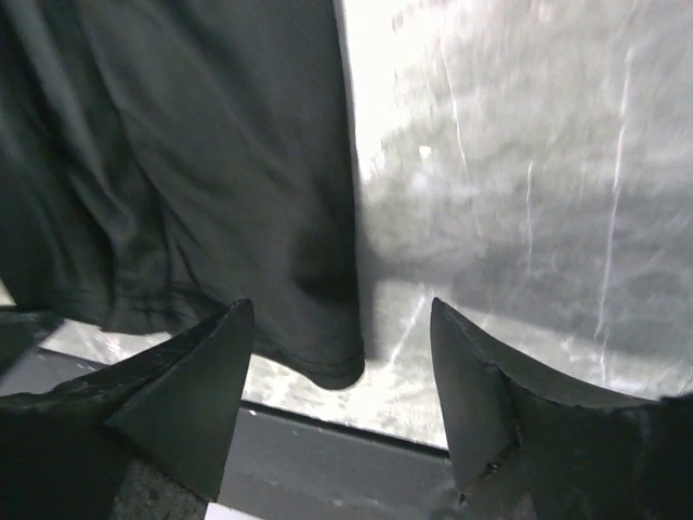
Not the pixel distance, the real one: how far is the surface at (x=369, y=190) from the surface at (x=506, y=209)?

Roughly 4.5 cm.

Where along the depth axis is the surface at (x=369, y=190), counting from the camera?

Roughly 14.6 cm.

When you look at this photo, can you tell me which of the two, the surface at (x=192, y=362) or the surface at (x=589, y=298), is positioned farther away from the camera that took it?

The surface at (x=589, y=298).

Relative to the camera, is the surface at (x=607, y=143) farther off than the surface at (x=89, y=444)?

Yep.

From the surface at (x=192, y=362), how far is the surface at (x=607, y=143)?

Roughly 11.9 cm.

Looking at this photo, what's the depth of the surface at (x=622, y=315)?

Roughly 13.6 cm.

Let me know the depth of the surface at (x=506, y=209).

Roughly 13.2 cm.

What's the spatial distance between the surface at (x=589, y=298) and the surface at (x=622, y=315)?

Roughly 1.2 cm.

